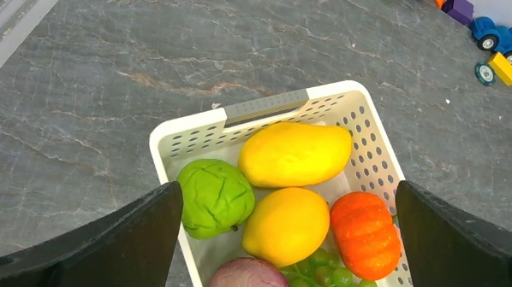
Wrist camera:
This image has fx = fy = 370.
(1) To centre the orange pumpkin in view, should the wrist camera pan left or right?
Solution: right
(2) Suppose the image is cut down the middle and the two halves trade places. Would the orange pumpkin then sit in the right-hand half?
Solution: no
